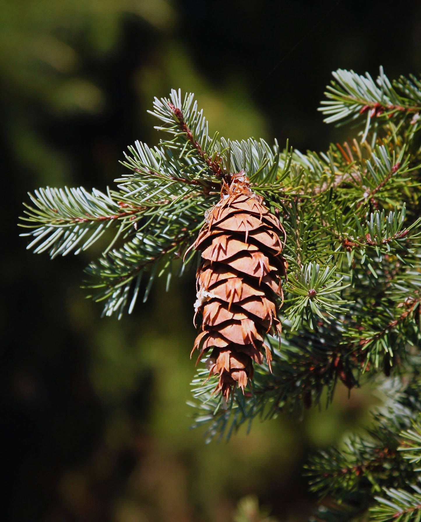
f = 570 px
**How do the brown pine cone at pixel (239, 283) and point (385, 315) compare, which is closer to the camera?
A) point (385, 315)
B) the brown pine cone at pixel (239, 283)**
B) the brown pine cone at pixel (239, 283)

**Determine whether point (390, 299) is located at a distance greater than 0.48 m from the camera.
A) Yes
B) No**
B) No

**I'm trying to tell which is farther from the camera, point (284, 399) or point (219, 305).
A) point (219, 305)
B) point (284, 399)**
B) point (284, 399)

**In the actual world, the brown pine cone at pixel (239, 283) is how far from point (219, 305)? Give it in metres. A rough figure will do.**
0.01 m.

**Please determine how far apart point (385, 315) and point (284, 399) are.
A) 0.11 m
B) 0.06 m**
B) 0.06 m

